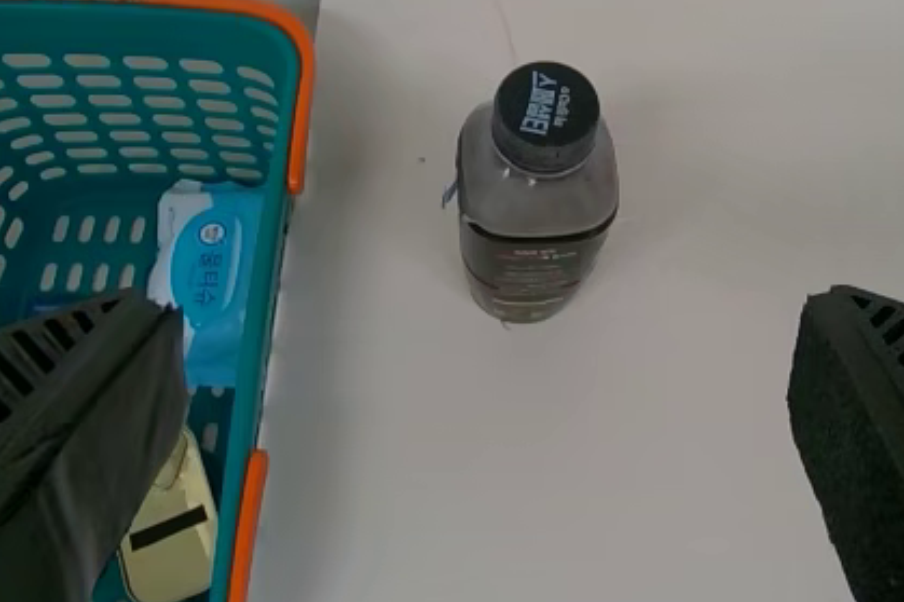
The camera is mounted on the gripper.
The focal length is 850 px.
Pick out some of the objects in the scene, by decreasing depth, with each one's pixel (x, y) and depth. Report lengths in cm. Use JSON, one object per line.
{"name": "blue white packet", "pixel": [206, 234], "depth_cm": 54.8}
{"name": "clear plastic bottle", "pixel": [538, 184], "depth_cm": 32.2}

